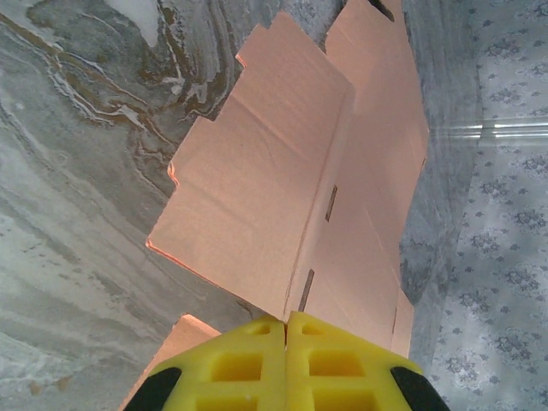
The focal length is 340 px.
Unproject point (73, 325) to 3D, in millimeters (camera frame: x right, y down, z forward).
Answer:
(-67, 39, 108)

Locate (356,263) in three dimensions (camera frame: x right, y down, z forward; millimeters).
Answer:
(45, 33, 192)

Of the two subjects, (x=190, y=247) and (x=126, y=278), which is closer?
(x=190, y=247)

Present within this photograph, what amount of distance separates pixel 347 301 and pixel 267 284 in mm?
105

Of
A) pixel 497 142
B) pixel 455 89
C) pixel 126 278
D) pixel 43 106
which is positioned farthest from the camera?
pixel 497 142

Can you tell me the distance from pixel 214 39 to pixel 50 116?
0.240ft

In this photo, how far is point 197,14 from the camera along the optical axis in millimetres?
133

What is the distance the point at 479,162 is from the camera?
0.713 metres

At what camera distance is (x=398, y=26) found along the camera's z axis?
0.273m

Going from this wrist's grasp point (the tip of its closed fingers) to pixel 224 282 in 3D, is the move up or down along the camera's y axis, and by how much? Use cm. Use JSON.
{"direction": "up", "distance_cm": 1.7}

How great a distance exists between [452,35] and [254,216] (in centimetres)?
46.0

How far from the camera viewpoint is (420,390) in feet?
0.180

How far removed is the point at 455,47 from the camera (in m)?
0.440

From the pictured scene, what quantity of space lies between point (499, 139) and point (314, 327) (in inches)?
31.08

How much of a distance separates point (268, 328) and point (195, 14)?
0.399 feet

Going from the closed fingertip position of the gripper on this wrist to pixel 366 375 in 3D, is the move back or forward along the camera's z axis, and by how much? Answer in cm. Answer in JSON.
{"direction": "back", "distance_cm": 3.2}

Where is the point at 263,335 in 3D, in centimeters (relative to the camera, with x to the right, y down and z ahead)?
(-0.3, 3.0, 7.7)

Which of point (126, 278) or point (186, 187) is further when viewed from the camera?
point (126, 278)

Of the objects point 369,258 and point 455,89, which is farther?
point 455,89

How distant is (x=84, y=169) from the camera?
0.107 metres

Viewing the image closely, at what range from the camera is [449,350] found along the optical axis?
1.935 ft

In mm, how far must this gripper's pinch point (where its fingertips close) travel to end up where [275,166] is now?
47

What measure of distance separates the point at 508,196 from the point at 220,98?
69.4cm

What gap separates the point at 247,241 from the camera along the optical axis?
3.37 inches

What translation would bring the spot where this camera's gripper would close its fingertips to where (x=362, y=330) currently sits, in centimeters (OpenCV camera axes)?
(4.9, 3.9, 10.5)

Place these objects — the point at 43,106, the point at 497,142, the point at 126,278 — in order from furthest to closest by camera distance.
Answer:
1. the point at 497,142
2. the point at 126,278
3. the point at 43,106

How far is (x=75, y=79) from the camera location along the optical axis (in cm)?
10.2
